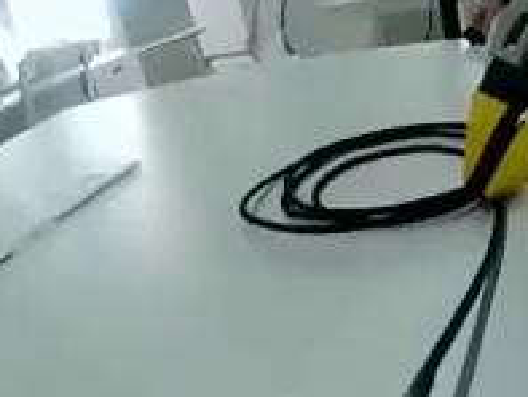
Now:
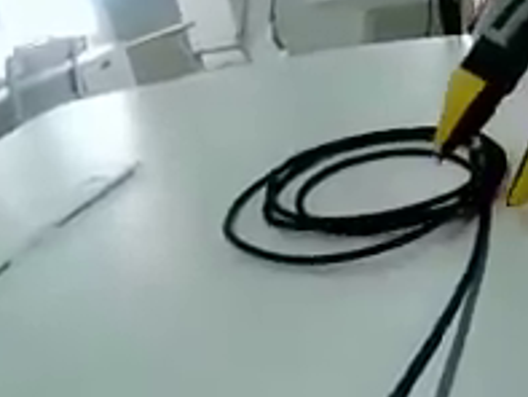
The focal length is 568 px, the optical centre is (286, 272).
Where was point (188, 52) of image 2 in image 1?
[199, 56]
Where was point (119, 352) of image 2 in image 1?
[107, 328]
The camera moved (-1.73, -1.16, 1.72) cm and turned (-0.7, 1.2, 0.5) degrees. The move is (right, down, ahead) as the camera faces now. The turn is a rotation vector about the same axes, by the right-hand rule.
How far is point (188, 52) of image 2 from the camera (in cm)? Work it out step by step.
In image 1: (199, 56)
Lens distortion: too large to triangulate
Depth by eye ≈ 384.9 cm
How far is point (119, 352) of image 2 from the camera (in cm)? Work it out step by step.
In image 1: (107, 328)
Lens distortion: too large to triangulate
Depth by eye ≈ 25.3 cm
